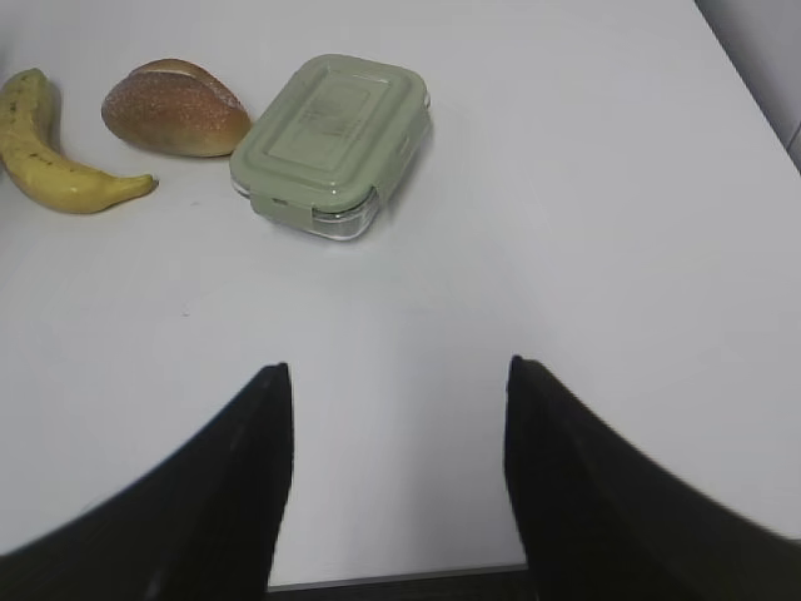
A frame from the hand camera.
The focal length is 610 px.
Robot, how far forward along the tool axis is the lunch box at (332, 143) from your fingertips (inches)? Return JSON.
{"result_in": 12.2}
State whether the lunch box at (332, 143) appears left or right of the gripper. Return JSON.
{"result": "left"}
